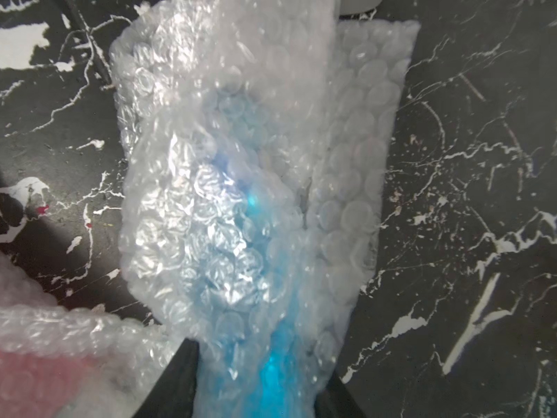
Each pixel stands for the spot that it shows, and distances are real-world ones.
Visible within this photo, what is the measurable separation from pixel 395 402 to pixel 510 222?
148 mm

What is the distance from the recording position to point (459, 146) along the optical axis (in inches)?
7.06

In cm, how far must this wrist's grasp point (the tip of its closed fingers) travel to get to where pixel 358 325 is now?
9.1

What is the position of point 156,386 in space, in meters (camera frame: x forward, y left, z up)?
(0.061, 0.034, -0.046)

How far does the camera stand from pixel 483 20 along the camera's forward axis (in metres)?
0.183

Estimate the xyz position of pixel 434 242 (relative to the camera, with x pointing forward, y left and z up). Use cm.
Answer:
(17.5, -10.6, -2.2)

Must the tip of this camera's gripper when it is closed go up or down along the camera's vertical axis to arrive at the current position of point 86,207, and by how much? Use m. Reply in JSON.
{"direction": "up", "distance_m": 0.052}

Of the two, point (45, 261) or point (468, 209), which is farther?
point (468, 209)

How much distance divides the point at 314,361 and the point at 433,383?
0.509ft

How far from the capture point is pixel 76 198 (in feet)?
0.359

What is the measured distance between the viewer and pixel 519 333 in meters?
0.200

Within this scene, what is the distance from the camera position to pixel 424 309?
0.571 feet

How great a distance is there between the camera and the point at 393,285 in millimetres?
166

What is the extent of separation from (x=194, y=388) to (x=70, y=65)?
0.492 ft

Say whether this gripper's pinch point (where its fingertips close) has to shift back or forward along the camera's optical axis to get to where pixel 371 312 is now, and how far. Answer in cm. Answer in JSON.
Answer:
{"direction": "forward", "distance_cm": 6.8}

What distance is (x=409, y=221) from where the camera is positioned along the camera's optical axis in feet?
0.553

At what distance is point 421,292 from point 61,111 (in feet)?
0.786

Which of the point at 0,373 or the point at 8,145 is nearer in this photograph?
the point at 0,373

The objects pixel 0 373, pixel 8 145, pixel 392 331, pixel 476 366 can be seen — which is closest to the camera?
pixel 0 373

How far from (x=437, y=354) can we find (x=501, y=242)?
90mm

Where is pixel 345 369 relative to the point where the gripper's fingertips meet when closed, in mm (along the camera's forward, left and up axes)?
(63, -53, -45)

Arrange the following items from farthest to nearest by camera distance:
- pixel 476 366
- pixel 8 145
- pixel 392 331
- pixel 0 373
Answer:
1. pixel 476 366
2. pixel 392 331
3. pixel 8 145
4. pixel 0 373

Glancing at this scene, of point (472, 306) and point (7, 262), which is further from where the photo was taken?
point (472, 306)

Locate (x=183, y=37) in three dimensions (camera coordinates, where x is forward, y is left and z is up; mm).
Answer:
(98, 42, 69)

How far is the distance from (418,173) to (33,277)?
0.766ft

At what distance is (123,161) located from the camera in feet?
0.379

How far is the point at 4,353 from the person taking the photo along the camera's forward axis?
82 mm
